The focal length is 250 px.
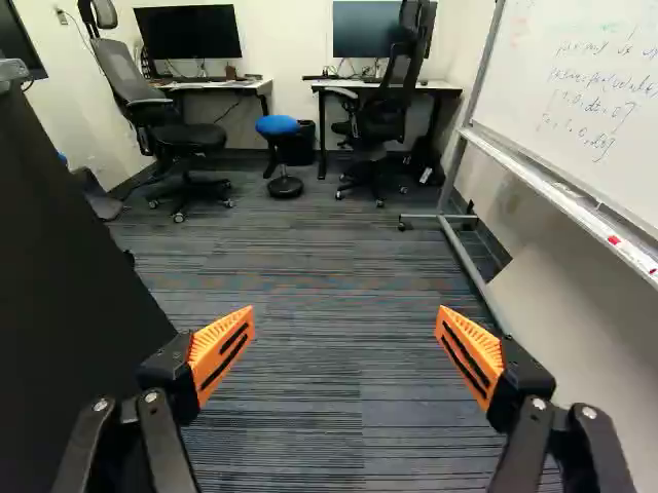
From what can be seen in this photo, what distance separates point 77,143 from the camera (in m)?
1.782

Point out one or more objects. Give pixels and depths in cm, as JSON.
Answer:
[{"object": "black office chair", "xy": [396, 103], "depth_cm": 166.9}, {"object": "monitor", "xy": [187, 34], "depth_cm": 199.7}, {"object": "blue stool", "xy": [276, 125], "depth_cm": 174.9}, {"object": "desk", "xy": [450, 89], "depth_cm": 199.1}]

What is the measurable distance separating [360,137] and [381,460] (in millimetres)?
1840

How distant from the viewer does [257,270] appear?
1.454 metres

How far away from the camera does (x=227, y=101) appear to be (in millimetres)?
2521

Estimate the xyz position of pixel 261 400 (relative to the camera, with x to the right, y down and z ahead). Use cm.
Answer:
(-29.0, 54.4, 92.7)

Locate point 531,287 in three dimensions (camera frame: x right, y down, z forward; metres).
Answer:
(0.841, 0.130, 1.058)

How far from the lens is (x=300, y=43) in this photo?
7.277 ft

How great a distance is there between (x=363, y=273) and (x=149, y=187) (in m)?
2.175

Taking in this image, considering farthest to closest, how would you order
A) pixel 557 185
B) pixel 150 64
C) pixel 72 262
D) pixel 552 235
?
pixel 150 64 → pixel 552 235 → pixel 557 185 → pixel 72 262

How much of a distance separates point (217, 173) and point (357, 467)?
2.663m

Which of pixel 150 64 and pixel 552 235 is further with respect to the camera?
pixel 150 64

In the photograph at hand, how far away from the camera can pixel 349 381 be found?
984mm

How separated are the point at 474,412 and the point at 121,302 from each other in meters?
1.210

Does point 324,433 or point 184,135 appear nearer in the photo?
point 324,433

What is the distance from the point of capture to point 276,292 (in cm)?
132.9

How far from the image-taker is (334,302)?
1.280 metres

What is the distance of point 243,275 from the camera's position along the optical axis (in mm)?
1420
